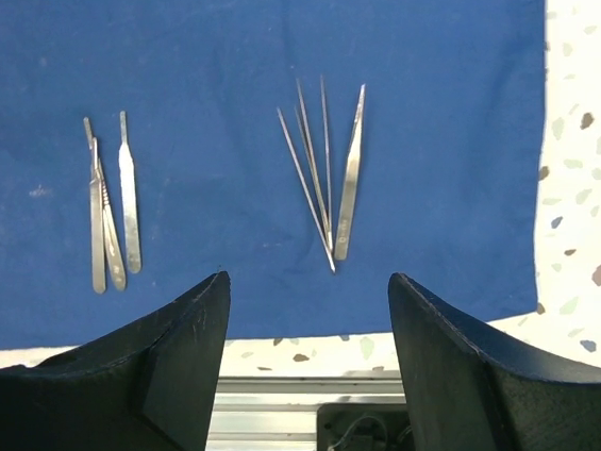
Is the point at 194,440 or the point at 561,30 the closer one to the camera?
the point at 194,440

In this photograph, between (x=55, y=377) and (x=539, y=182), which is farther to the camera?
(x=539, y=182)

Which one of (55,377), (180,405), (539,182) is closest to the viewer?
(55,377)

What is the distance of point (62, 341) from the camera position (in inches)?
14.06

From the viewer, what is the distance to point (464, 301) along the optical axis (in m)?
0.33

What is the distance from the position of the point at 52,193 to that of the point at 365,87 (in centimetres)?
25.3

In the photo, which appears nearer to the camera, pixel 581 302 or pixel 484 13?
pixel 484 13

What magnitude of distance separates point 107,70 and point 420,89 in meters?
0.23

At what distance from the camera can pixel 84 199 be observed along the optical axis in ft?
1.08

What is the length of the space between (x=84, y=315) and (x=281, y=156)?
8.34 inches

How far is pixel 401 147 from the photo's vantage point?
0.31 metres

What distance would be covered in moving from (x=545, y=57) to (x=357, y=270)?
206 mm

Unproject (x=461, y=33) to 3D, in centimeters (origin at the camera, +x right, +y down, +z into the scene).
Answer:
(11.4, -13.6, 29.3)

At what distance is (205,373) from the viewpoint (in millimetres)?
116

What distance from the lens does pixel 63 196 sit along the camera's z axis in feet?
1.08

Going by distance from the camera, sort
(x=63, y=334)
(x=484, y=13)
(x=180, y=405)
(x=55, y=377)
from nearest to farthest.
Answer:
1. (x=55, y=377)
2. (x=180, y=405)
3. (x=484, y=13)
4. (x=63, y=334)

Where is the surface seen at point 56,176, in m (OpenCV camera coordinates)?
(-0.188, -0.038, 0.326)

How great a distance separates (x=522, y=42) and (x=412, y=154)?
109mm

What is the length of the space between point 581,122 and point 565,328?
16.5cm

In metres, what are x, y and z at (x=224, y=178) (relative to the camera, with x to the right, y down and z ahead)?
(-0.057, -0.036, 0.321)

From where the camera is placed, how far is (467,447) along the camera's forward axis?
0.243 feet

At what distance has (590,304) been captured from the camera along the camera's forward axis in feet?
1.09

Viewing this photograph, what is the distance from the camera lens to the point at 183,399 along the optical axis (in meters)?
0.10
